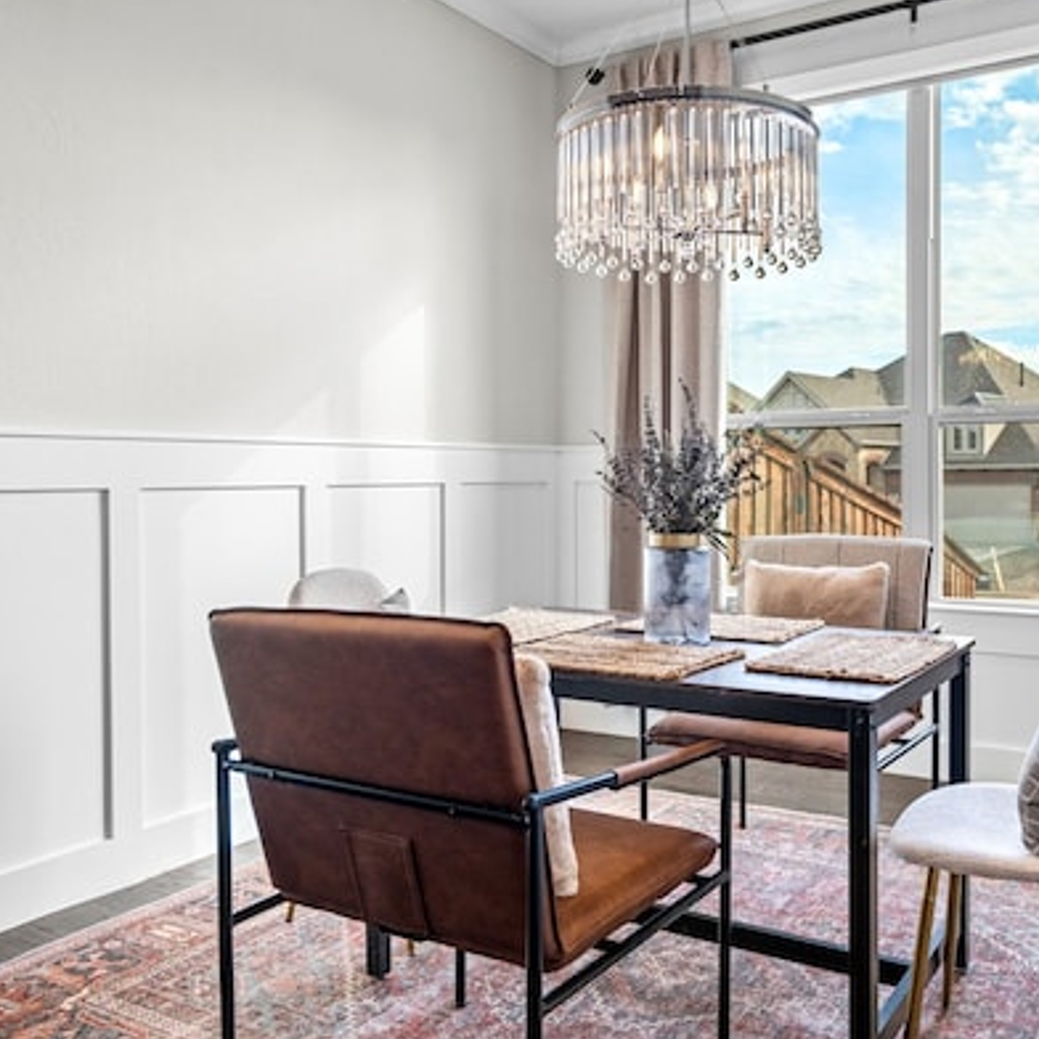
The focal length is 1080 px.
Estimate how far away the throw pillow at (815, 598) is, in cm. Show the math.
Endpoints: (741, 593), (888, 595)
True span ≈ 38.9 cm
Span in pixels = sqrt((888 - 741)^2 + (595 - 593)^2) = 147 px
Distance from the camera = focal length * true span / span in pixels = 1080 * 38.9 / 147 = 285.8 cm
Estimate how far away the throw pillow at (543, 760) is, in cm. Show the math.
Endpoints: (529, 654), (571, 896)
True span ≈ 34.2 cm
Span in pixels = sqrt((571 - 529)^2 + (896 - 654)^2) = 246 px
Distance from the camera = focal length * true span / span in pixels = 1080 * 34.2 / 246 = 150.1 cm
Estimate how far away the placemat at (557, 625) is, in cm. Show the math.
Endpoints: (486, 617), (615, 617)
True span ≈ 31.6 cm
Span in pixels = 615 - 486 = 129 px
Distance from the camera = focal length * true span / span in pixels = 1080 * 31.6 / 129 = 264.6 cm
